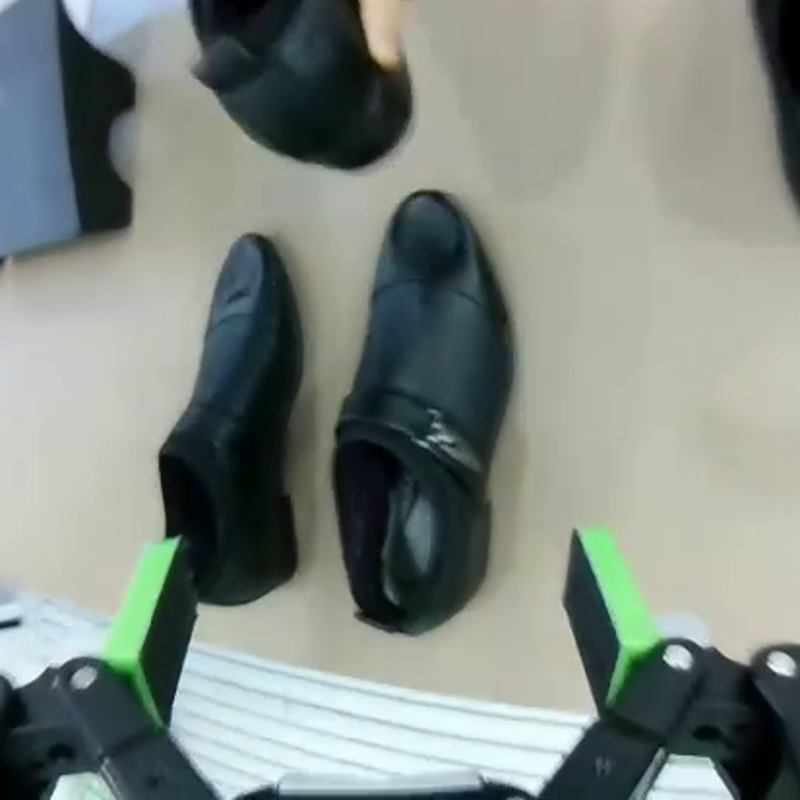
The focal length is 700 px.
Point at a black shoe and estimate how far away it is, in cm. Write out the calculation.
Position in the image: (427, 403)
Opposite edges: (393, 631), (453, 201)
Size in the image = √((453 - 393)² + (631 - 201)²) = 434 px
Real size ≈ 26.1 cm
Depth = focal length · real size / size in the image = 700 · 26.1 / 434 = 42.1 cm
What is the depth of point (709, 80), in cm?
37.2
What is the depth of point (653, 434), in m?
0.390
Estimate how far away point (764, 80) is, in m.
0.354
